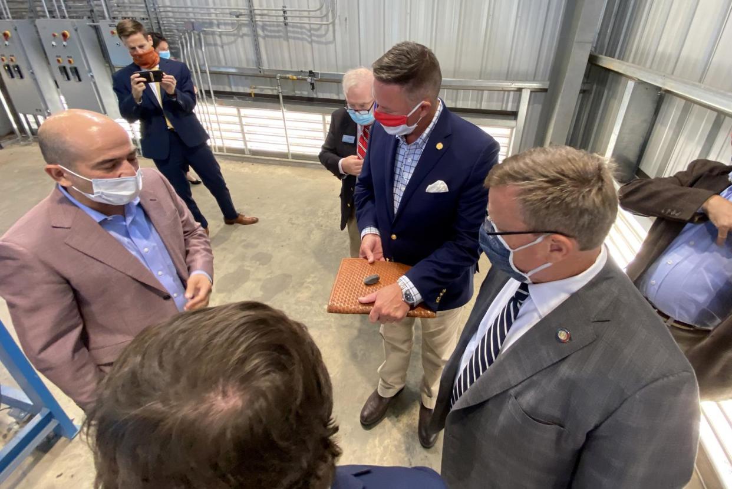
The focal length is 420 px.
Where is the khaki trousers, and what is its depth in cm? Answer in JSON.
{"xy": [430, 353], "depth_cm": 193.8}
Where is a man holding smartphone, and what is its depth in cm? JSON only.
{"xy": [170, 121], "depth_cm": 282.1}
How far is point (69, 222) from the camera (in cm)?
137.5
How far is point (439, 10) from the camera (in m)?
3.338
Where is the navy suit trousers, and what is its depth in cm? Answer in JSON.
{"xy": [203, 171], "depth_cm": 305.8}
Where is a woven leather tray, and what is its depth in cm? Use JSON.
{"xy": [359, 289], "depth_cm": 156.0}
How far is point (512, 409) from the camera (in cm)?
113.4
